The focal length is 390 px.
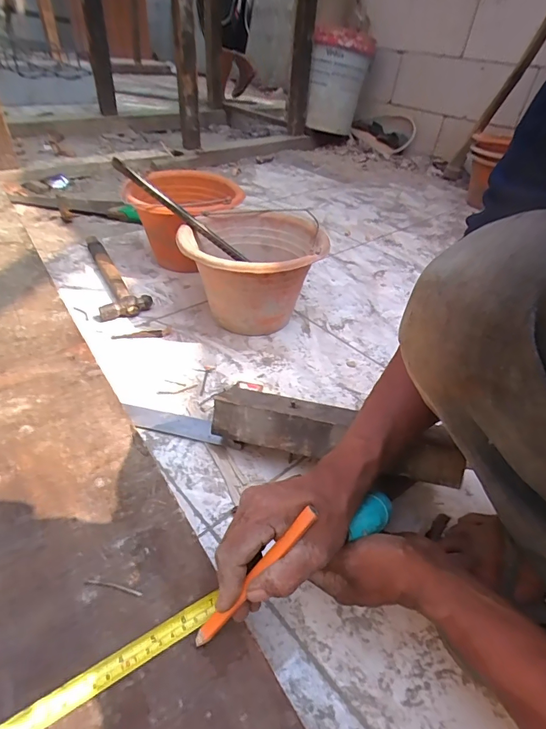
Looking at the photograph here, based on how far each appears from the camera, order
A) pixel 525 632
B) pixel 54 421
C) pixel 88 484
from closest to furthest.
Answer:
pixel 525 632 → pixel 88 484 → pixel 54 421

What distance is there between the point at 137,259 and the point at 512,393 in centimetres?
87.4

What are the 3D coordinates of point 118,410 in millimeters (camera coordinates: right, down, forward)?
(-192, 57, 489)

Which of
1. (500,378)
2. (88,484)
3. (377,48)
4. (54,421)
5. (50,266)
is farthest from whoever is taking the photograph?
(377,48)

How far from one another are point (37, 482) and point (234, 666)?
26.1 cm

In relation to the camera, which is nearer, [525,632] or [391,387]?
[525,632]

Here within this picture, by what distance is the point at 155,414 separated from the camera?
557 mm

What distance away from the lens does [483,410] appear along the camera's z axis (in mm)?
239

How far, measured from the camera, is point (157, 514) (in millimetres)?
392

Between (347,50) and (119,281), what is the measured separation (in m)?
1.39

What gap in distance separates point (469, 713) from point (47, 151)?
2097 mm

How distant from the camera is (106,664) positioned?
0.30 meters

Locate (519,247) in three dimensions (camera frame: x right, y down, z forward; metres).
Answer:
(0.124, -0.059, 0.198)

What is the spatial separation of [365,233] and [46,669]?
1.10 metres

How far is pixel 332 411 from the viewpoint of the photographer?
0.49 metres

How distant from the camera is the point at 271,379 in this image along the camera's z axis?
0.64 meters

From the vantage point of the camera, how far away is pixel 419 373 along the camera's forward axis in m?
0.25

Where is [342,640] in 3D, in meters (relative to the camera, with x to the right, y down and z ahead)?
(0.065, 0.260, 0.370)

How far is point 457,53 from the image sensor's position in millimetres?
1506

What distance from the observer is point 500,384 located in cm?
21.9

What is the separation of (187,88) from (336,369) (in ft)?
3.97

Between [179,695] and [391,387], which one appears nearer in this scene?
[179,695]

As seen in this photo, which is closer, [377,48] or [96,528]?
[96,528]
